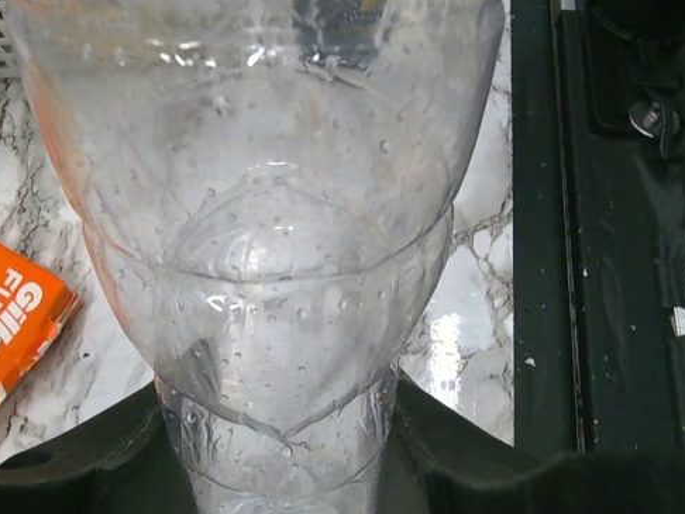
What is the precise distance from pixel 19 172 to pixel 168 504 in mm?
279

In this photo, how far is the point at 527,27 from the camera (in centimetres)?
39.6

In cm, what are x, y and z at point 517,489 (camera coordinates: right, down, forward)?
(1.3, 1.8, 4.2)

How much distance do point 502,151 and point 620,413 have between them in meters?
0.16

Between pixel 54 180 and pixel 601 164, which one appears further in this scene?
pixel 601 164

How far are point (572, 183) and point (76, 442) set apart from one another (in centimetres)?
32.1

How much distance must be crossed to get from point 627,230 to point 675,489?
32.2 centimetres

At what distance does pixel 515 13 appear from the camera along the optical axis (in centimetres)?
40.1

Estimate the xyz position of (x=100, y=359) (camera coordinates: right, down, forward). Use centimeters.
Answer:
(-11.8, 5.0, 26.1)

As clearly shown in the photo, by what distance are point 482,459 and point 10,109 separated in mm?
356

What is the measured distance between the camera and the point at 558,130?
36.1 centimetres

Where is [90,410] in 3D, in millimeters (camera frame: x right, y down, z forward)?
(-118, 72, 249)

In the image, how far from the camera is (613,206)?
1.077 feet

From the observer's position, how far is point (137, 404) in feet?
0.32

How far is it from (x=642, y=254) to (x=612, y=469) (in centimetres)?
31.8

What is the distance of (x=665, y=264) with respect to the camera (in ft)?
1.02

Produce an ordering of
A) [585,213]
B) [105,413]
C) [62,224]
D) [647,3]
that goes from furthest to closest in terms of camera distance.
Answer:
[647,3] > [585,213] > [62,224] > [105,413]

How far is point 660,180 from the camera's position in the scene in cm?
33.7

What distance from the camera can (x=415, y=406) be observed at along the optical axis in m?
0.10

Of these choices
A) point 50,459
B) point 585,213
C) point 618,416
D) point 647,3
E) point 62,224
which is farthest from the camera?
point 647,3

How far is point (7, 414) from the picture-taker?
245mm

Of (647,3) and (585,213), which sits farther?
(647,3)
